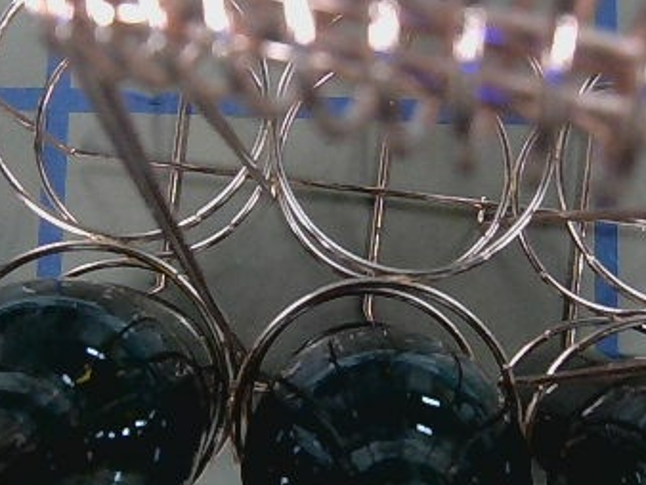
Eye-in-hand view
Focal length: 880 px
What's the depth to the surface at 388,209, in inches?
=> roughly 14.9 inches
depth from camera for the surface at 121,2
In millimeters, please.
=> roughly 56 millimeters
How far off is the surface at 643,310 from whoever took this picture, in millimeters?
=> roughly 371 millimeters
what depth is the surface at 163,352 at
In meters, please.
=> roughly 0.214 meters
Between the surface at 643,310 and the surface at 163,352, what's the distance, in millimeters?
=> roughly 235 millimeters
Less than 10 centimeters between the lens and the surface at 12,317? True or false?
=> false
